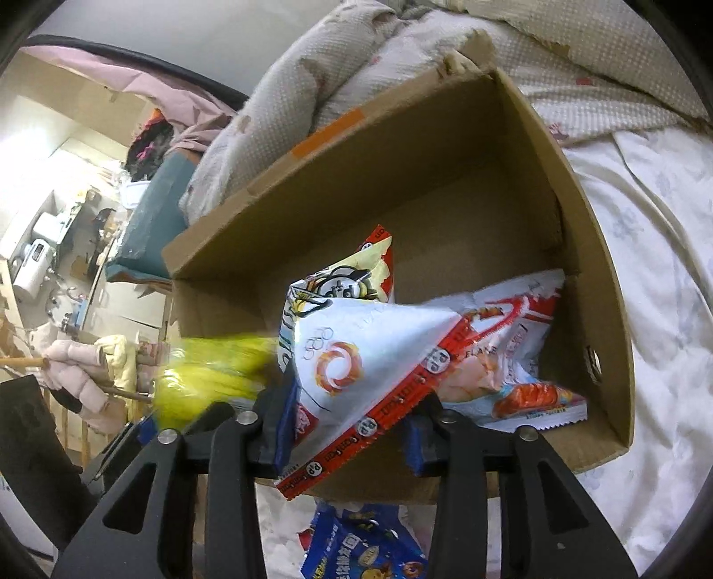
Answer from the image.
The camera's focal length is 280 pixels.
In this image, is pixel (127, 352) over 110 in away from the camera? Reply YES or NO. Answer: NO.
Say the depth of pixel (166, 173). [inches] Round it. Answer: 23 in.
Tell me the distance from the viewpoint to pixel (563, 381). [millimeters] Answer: 132 mm.
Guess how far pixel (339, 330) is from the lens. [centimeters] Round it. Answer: 10 cm.
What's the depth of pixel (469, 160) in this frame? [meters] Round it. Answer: 0.16 m.
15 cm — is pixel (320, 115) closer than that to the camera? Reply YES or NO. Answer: NO.
